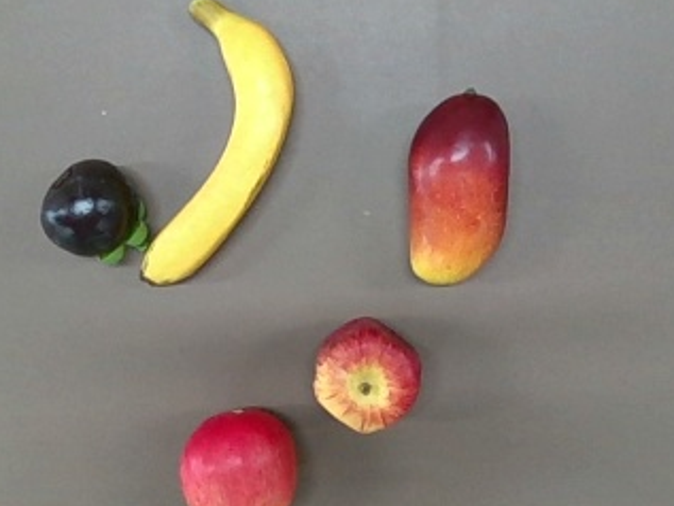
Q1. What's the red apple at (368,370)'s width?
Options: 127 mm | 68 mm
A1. 68 mm

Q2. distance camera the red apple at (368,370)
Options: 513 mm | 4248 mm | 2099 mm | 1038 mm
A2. 513 mm

